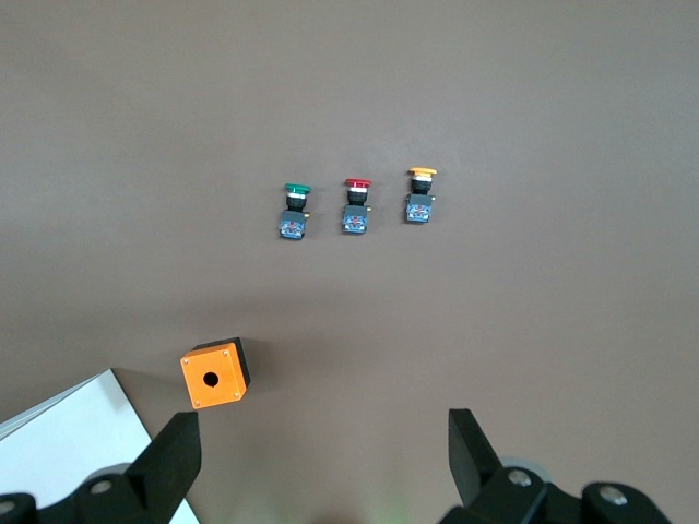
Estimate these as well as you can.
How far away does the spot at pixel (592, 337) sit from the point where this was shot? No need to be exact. The distance from the camera to the spot at pixel (592, 337) comes out to 66 centimetres.
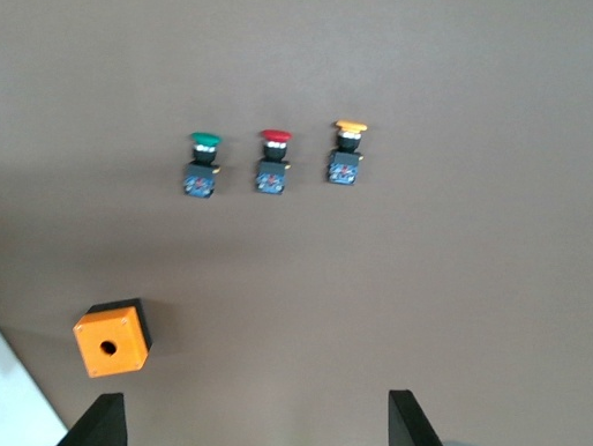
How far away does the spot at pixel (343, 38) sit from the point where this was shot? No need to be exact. The distance from the camera to the spot at pixel (343, 38) comes out to 56 centimetres.
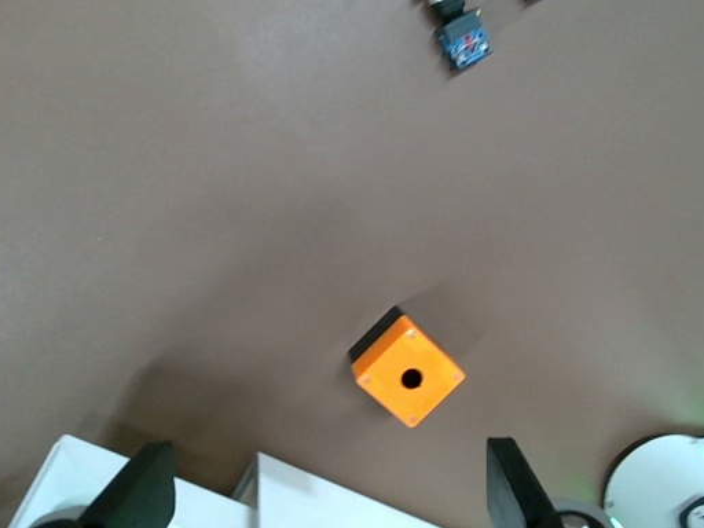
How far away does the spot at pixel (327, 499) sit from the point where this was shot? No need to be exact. The distance from the camera to the spot at pixel (327, 499) comes out to 54 centimetres.
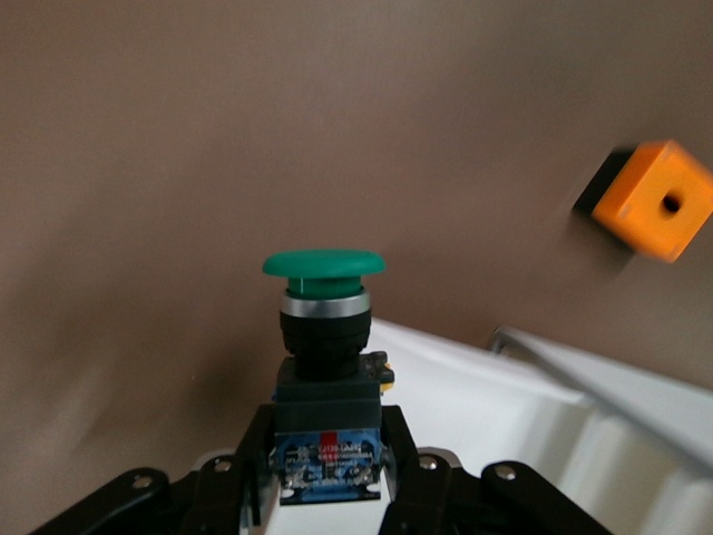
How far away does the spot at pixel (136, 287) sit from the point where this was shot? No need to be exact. The distance from the camera to the spot at pixel (136, 287) comes out to 38 centimetres.
